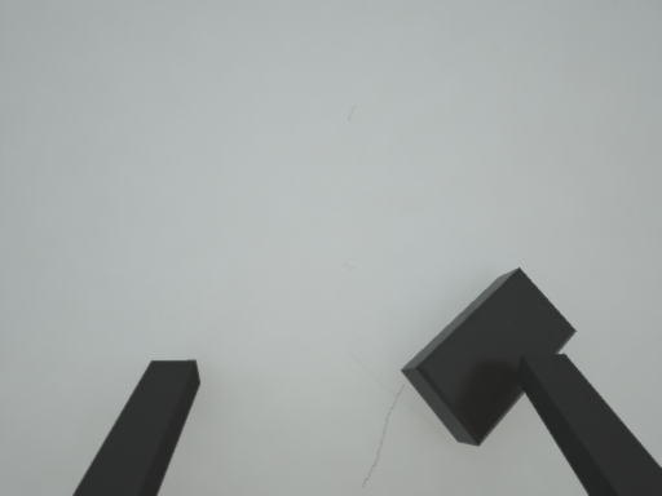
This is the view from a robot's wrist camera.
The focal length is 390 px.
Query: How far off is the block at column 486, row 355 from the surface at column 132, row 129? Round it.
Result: 15 cm
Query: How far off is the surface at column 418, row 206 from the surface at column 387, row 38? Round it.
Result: 9 cm
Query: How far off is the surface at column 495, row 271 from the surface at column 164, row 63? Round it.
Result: 16 cm
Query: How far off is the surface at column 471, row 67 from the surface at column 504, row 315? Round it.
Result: 13 cm
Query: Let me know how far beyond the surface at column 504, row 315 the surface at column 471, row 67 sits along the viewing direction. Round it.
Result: 6 cm
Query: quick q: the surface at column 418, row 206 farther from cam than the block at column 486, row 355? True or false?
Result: true
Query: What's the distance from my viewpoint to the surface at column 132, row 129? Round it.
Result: 15 cm
